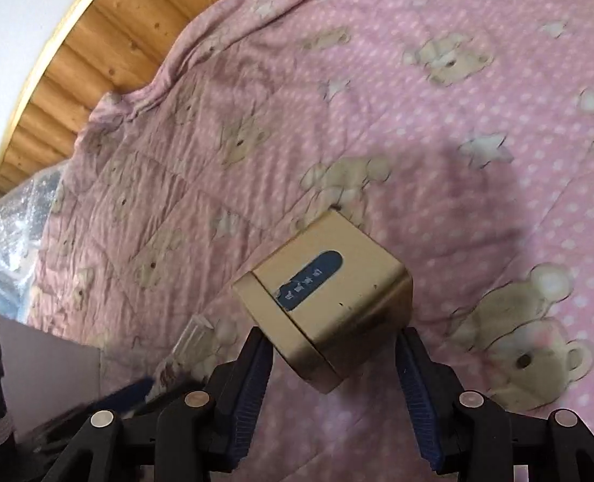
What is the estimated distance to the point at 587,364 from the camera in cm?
8.3

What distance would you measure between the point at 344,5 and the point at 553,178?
26.8 centimetres

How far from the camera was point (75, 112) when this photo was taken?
49.7cm

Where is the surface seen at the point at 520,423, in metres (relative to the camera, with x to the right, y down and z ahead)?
(0.057, 0.048, 0.062)

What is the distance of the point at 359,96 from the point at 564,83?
0.138 meters

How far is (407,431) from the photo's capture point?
0.115 meters

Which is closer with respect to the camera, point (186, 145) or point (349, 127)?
point (349, 127)

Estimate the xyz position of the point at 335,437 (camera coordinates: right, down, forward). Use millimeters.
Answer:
(16, 90, 132)

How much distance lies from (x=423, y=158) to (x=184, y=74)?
37.5cm

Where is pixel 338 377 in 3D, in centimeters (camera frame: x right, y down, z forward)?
(1.5, 5.2, 11.9)

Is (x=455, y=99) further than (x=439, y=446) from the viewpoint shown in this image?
Yes

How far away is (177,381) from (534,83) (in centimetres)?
29.4

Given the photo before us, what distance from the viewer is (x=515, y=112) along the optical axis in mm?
143

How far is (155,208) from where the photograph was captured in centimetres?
30.8

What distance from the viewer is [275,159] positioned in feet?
0.766

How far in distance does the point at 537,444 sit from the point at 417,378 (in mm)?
41

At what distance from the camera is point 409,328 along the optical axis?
4.38 inches

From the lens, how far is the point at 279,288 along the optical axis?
0.113 meters

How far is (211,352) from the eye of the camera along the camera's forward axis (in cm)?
19.3

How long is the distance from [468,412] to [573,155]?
0.444 ft

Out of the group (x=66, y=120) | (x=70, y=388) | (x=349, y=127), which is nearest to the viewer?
(x=349, y=127)

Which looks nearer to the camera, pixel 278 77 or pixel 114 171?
pixel 278 77

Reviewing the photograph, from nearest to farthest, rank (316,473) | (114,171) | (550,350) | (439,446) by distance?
(439,446)
(550,350)
(316,473)
(114,171)
